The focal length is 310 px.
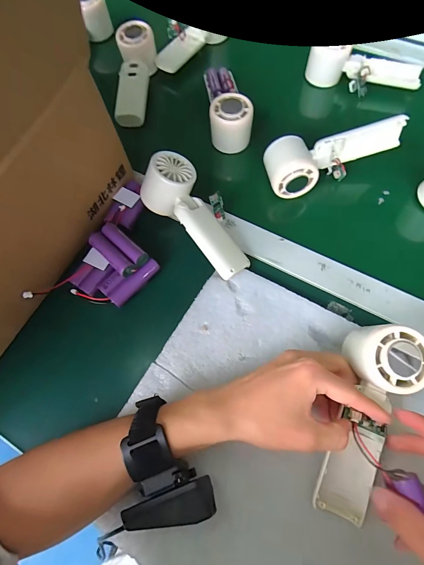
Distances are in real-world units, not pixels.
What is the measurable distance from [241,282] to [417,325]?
0.194 m

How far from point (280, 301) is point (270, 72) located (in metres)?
0.496

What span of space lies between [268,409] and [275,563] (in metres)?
0.128

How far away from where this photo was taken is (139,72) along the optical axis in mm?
476

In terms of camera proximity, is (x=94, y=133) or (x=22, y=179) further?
(x=94, y=133)

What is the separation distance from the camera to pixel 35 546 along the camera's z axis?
239mm

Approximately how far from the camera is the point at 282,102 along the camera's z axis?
62.5 centimetres

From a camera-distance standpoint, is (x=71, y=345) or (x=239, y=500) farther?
(x=71, y=345)

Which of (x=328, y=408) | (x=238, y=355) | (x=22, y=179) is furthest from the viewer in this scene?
(x=238, y=355)

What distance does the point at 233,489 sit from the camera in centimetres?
27.2

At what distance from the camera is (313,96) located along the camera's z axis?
51.4cm

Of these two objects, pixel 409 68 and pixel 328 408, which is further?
pixel 409 68

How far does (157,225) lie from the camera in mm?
396

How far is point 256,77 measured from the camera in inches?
23.41

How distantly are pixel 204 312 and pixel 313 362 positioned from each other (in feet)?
0.424

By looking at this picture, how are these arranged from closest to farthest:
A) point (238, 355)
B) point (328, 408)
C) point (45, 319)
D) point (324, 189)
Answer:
point (328, 408), point (238, 355), point (45, 319), point (324, 189)

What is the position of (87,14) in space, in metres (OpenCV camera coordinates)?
(-0.208, -0.449, 0.521)

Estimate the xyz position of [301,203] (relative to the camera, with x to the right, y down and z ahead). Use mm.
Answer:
(122, -108, 427)

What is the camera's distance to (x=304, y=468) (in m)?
0.277

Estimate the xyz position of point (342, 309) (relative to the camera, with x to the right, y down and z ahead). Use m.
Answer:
(0.144, 0.030, 0.345)

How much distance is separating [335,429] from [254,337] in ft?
0.373

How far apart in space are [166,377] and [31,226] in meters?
0.193

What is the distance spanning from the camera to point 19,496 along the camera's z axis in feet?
0.762
